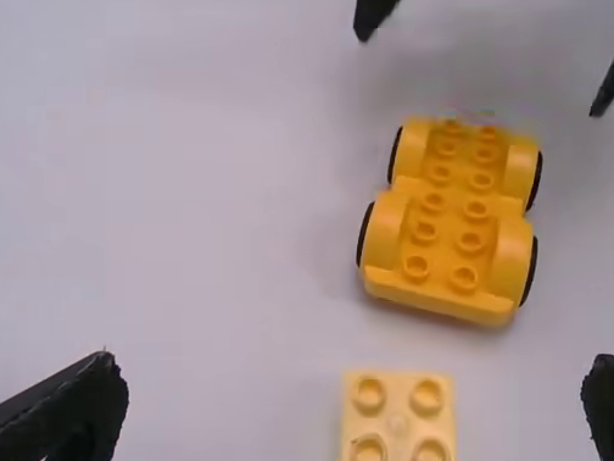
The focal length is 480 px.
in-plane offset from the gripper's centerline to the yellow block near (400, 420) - right 1.3 cm; down 3.6 cm
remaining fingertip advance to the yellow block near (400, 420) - 2.1 cm
